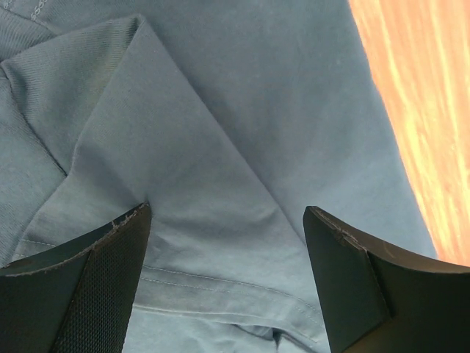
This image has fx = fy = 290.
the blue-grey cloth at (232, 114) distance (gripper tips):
5.1 cm
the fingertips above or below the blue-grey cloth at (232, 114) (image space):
below
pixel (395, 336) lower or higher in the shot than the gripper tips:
lower
